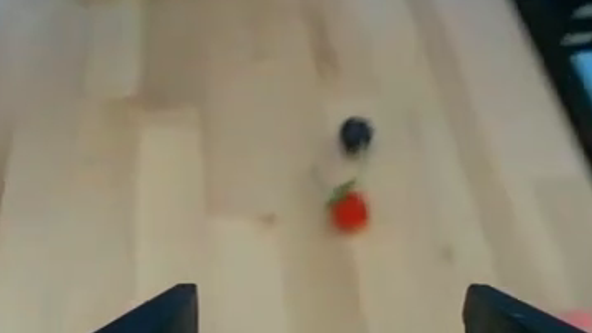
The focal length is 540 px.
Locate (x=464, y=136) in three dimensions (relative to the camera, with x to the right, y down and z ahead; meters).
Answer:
(0.133, -0.023, 0.429)

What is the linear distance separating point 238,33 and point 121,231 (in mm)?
209

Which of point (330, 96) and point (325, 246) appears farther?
point (330, 96)

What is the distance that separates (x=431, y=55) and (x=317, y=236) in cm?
20.8

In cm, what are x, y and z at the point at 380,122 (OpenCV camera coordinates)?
(6.6, -3.4, 43.0)

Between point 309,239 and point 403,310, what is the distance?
7.9cm

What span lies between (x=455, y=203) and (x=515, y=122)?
10.0 cm

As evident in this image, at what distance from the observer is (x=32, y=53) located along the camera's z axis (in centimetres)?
45.1

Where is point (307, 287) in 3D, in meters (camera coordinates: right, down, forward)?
(0.007, 0.080, 0.347)

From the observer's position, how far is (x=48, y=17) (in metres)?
0.476

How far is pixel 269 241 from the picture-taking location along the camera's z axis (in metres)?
0.365

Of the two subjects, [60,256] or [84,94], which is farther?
[84,94]

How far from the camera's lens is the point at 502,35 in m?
0.499

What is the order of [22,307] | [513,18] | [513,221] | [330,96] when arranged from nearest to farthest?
[22,307]
[513,221]
[330,96]
[513,18]

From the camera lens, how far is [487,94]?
0.455m

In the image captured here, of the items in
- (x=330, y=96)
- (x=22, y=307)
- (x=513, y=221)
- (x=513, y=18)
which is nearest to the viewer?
(x=22, y=307)

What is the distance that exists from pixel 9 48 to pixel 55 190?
0.506 ft

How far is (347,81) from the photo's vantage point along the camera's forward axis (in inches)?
17.85

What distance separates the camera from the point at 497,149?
0.423 meters

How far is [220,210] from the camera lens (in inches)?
14.84

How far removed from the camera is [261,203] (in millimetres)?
382

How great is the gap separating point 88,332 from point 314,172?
7.49 inches

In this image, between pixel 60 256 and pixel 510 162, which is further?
pixel 510 162
